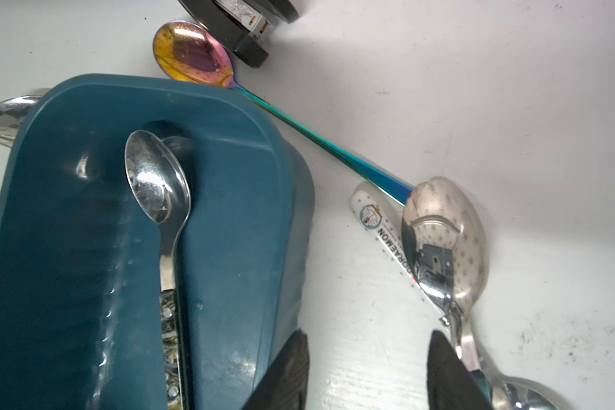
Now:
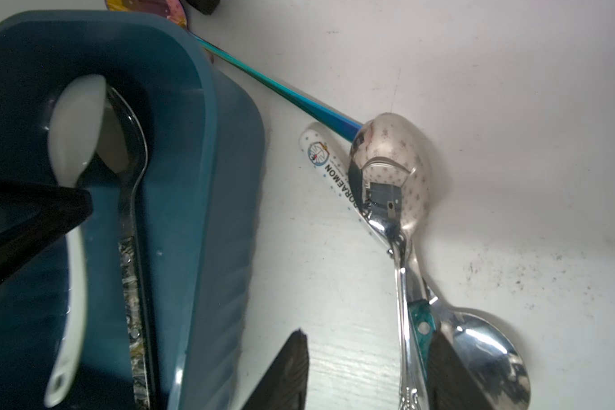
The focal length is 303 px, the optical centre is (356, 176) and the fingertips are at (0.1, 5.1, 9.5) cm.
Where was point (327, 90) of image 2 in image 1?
[378, 150]
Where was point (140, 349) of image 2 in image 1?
[179, 408]
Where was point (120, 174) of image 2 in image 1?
[162, 222]
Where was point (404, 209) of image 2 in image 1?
[457, 273]
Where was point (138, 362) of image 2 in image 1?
out of view
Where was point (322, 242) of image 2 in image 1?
[370, 303]
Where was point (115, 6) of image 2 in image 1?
[168, 61]
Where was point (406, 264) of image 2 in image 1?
[459, 332]
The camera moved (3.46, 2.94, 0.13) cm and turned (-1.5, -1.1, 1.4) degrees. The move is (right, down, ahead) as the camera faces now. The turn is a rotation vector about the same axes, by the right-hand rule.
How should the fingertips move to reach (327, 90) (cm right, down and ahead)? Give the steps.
In image 1: (378, 150)
Lens distortion: small
Corrected for the turn = (378, 150) rotated by (1.5, 1.1, -1.4) degrees = (383, 141)
Disparity in x = 383 - 327 = 56 px
Pixels from centre = 383 - 356 = 27 px
Depth = (focal length · move right - pixels from centre · move ahead) / disparity = (303 · 3.46 - 27 · 0.13) / 56 = (1048.38 - 3.51) / 56 = 1044.87 / 56 = 18.7 cm
Right of the camera ≈ -1.8 cm
Down from the camera ≈ -5.0 cm
From the fingertips = (right, down, depth) - fingertips = (-1.8, -5.0, 18.7) - (0.1, 5.1, 9.5) = (-1.9, -10.1, 9.2) cm
If I closed now, would that point be between the fingertips? no
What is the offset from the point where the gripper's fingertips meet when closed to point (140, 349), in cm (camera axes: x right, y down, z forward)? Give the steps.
In image 1: (179, 408)
Lens distortion: small
Corrected for the turn = (179, 408) rotated by (1.5, 1.1, -1.4) degrees = (195, 397)
Disparity in x = 195 - 140 = 55 px
Pixels from centre = 195 - 356 = -161 px
Depth = (focal length · move right - pixels from centre · move ahead) / disparity = (303 · 3.46 - (-161) · 0.13) / 55 = (1048.38 - (-20.93)) / 55 = 1069.31 / 55 = 19.4 cm
Right of the camera ≈ -13.9 cm
Down from the camera ≈ 10.3 cm
From the fingertips = (right, down, depth) - fingertips = (-13.9, 10.3, 19.4) - (0.1, 5.1, 9.5) = (-14.0, 5.2, 9.9) cm
If I closed now, would that point be between the fingertips? no
